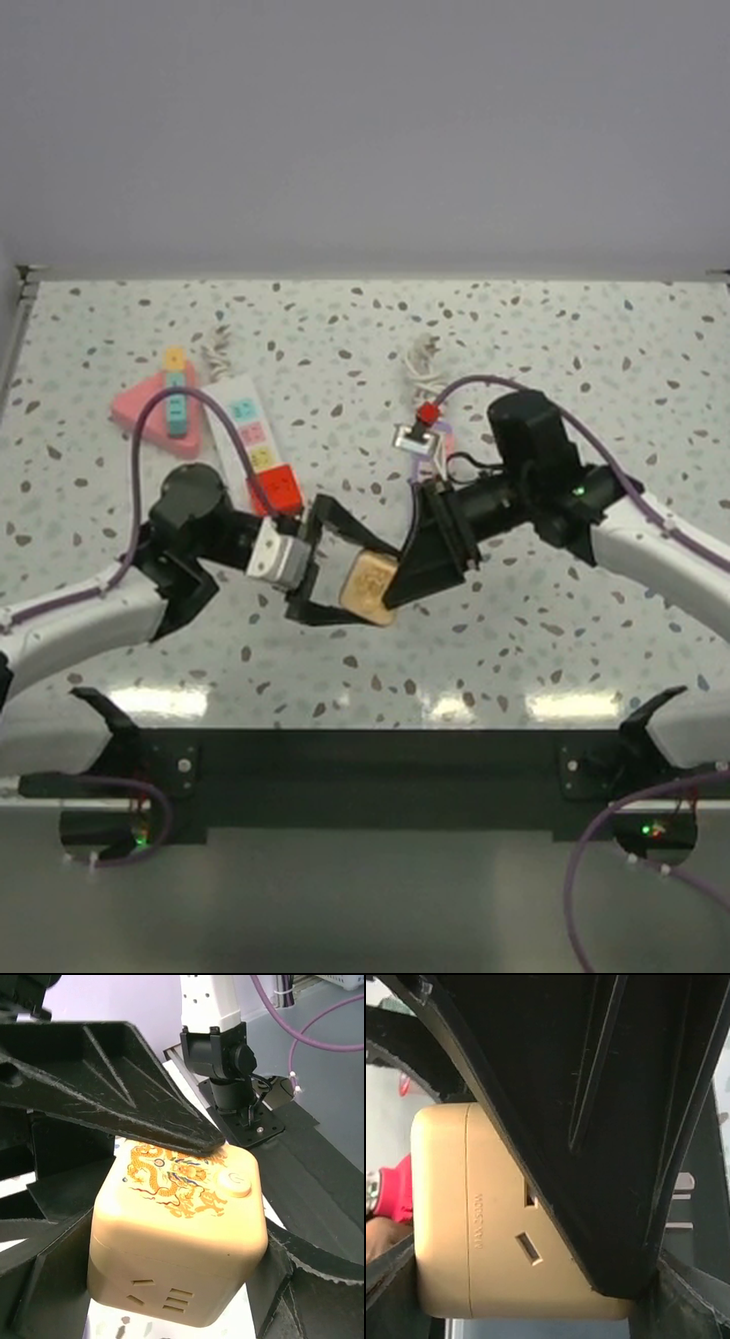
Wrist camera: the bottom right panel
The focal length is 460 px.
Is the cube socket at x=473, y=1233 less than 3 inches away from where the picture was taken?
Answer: nope
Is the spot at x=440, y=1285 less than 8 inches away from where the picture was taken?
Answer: yep
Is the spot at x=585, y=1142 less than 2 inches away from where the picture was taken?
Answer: nope
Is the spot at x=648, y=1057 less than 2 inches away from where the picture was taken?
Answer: nope
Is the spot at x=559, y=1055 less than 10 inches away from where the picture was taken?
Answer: yep
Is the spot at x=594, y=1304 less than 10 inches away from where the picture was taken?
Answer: yep
